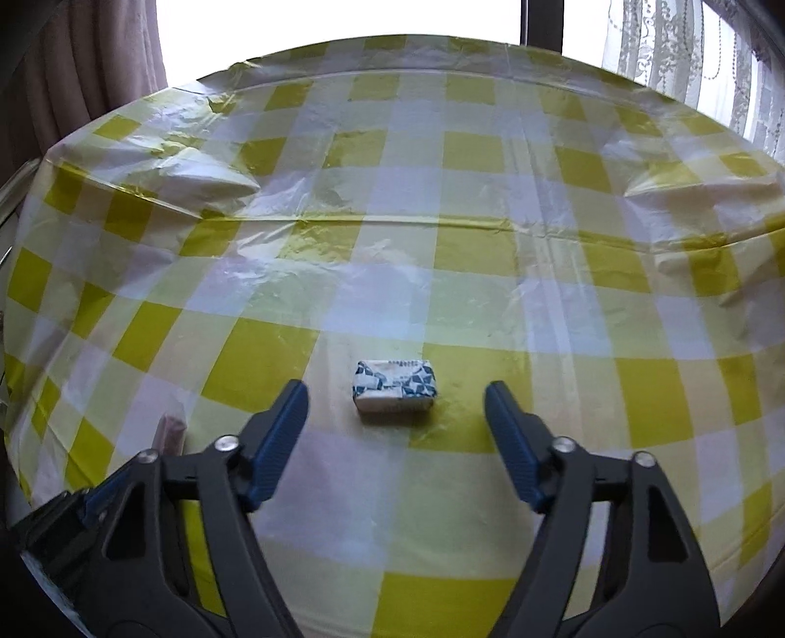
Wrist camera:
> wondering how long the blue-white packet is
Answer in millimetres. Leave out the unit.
35
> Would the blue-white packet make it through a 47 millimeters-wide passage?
yes
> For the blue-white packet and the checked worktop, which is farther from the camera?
checked worktop
